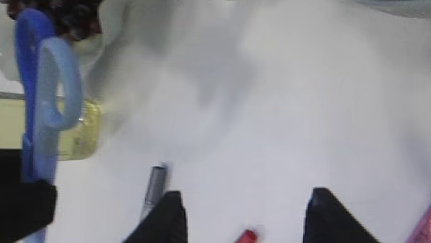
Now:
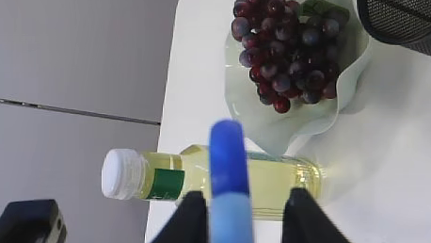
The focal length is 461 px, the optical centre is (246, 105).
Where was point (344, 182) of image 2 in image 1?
[121, 113]
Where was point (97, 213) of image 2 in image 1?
out of view
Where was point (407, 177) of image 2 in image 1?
[175, 99]
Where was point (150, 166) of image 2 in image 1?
out of view
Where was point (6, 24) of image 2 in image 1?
out of view
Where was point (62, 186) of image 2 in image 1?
out of view
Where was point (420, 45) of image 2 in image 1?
out of view
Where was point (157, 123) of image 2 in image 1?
out of view
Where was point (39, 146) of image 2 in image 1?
out of view
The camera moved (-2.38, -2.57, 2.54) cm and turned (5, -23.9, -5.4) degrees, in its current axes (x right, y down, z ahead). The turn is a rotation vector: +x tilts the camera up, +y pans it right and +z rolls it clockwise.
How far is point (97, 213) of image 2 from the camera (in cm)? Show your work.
Match in image 1: out of view, so can't triangulate
Estimated depth ≈ 109.0 cm
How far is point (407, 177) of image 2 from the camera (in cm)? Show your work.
Match in image 1: (175, 99)
Lens distortion: small
With the camera's turn undone = (175, 99) rotated by (-5, 23.9, 5.4) degrees = (370, 143)
Disparity in x = 370 - 407 = -37 px
Pixels from centre = 370 - 246 = 124 px
Depth = (focal length * move right - pixels from centre * move ahead) / disparity = (461 * (-2.38) - 124 * 2.54) / (-37) = (-1097.18 - 314.96) / (-37) = -1412.14 / (-37) = 38.2 cm
